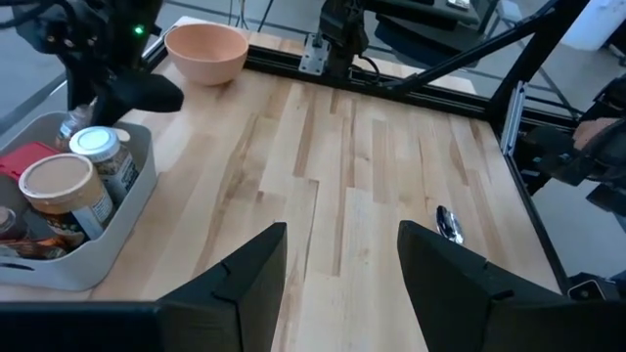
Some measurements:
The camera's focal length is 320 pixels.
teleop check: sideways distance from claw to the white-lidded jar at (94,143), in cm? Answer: 24.6 cm left, approximately.
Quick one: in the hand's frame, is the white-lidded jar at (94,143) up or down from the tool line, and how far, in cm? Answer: Move the gripper 2.3 cm down.
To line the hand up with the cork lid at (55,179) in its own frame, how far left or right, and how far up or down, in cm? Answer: Shift 25.4 cm left and 4.5 cm down.
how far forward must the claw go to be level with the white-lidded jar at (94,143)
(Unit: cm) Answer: 22.9 cm along the approach axis.
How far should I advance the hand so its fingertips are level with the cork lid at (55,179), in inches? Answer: About 7.0 in along the axis.
